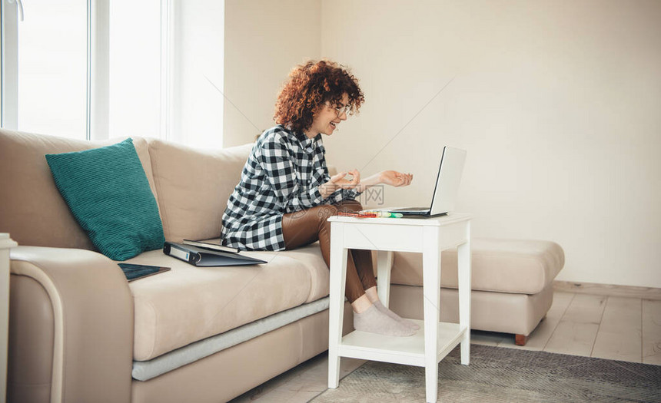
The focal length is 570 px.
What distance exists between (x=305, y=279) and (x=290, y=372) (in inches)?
14.7

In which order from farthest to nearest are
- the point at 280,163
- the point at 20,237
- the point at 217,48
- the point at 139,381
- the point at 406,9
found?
the point at 406,9
the point at 217,48
the point at 280,163
the point at 20,237
the point at 139,381

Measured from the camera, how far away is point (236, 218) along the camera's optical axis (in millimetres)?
2254

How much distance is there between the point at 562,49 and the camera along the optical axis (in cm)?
372

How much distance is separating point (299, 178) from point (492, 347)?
1.10 metres

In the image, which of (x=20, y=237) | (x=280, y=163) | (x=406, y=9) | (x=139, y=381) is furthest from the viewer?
(x=406, y=9)

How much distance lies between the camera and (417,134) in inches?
163

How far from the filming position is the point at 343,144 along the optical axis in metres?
4.42

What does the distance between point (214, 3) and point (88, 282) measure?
7.83 feet

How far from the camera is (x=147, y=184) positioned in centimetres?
200

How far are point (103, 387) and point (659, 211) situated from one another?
3.46 meters

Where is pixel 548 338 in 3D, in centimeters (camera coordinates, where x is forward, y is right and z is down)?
(258, 99, 62)

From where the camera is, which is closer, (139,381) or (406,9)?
(139,381)

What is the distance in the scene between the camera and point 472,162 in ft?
13.0

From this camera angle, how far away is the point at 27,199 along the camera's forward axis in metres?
1.64

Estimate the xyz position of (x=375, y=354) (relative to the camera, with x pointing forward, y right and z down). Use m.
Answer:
(1.83, 0.15, 0.49)

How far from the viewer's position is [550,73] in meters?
3.75

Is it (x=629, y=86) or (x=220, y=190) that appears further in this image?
(x=629, y=86)

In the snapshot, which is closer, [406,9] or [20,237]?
[20,237]

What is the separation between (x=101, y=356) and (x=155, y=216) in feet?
2.75

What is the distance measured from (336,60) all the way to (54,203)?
3073 mm

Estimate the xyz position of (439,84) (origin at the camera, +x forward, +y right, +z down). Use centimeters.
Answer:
(406, 78, -84)

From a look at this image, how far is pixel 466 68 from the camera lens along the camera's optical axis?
3979 millimetres
